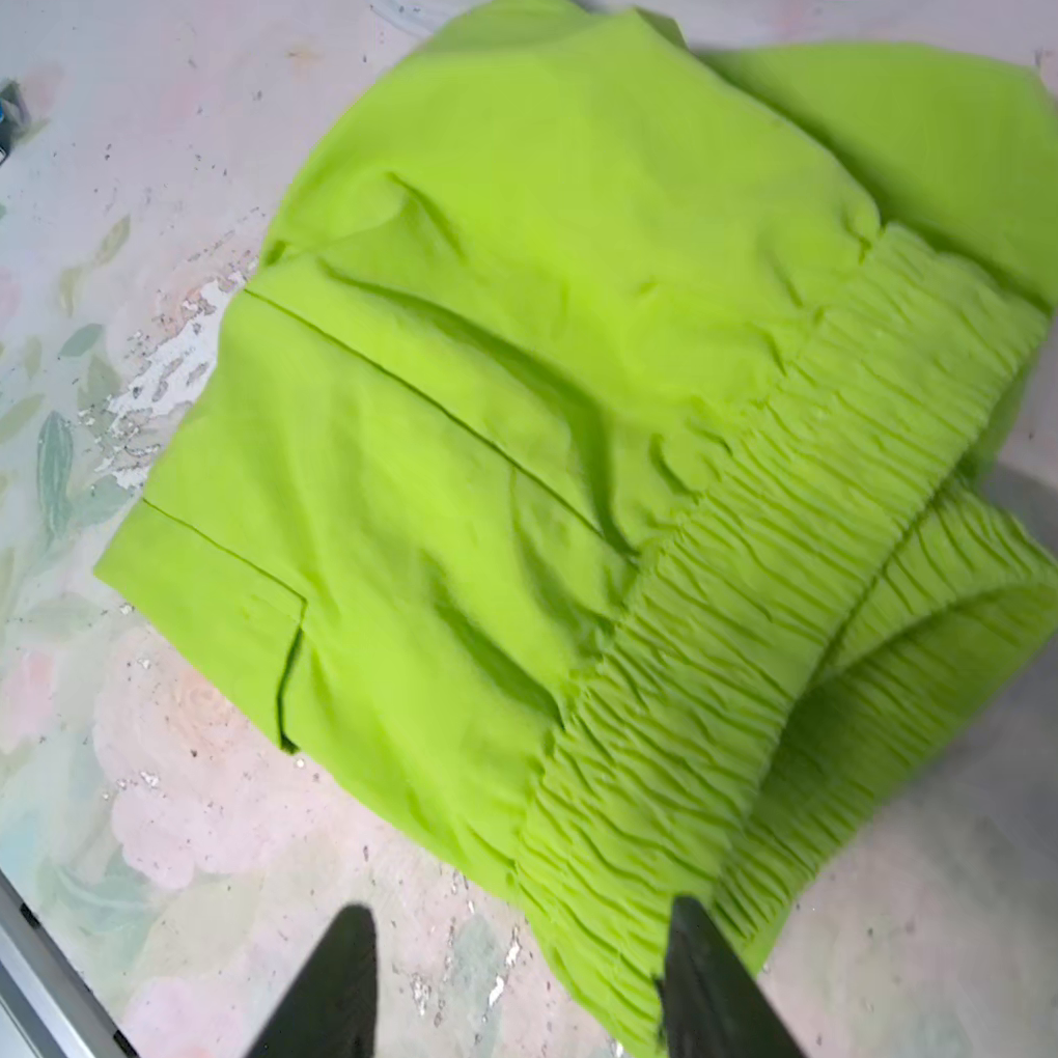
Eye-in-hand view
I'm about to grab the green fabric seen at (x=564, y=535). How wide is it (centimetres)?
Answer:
27.3 centimetres.
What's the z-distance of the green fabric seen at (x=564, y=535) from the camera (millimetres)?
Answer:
198 millimetres.
